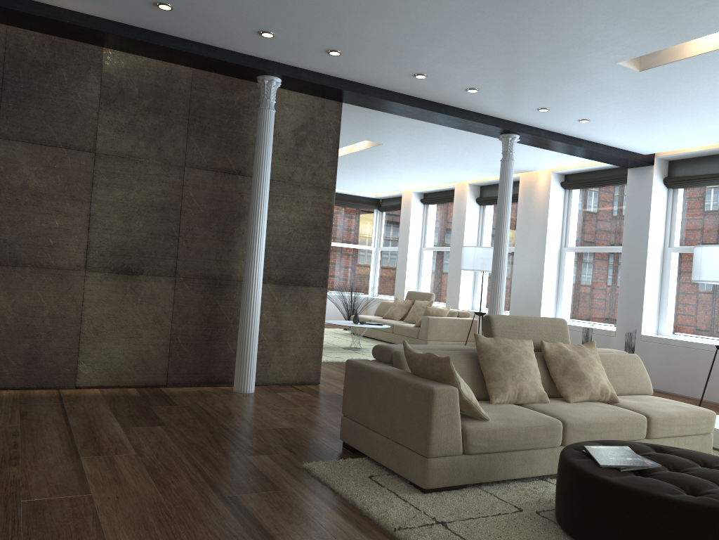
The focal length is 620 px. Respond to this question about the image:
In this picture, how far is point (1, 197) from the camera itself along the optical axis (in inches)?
195

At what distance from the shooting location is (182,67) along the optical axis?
18.4 feet

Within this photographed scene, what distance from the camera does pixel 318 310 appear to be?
634cm

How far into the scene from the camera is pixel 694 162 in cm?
796

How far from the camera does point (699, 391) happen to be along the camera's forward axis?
7.39m

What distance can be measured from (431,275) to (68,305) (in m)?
8.61

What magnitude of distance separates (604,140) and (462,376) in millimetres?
4636

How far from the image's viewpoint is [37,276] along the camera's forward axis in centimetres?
510

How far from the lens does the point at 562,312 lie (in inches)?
384

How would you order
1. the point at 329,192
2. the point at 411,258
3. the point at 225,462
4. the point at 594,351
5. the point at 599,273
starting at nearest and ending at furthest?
the point at 225,462 < the point at 594,351 < the point at 329,192 < the point at 599,273 < the point at 411,258

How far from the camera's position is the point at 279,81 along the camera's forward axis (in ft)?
18.9

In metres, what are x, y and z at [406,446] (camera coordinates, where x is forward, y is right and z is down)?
(3.47, 0.26, 0.98)

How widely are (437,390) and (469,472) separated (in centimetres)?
52

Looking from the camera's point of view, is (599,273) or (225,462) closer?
(225,462)

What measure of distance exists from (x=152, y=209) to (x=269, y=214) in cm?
109

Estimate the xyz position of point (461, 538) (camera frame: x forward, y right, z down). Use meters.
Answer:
(2.77, 0.46, 1.19)

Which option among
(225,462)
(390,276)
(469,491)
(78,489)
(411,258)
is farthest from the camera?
(390,276)

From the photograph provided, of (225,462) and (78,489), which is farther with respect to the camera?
(225,462)

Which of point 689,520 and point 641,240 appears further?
point 641,240

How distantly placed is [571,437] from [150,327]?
3643mm

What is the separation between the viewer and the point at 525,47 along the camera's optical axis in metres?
4.79

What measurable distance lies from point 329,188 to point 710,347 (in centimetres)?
485

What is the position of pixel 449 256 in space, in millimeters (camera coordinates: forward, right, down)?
(12401, 1783, -259)
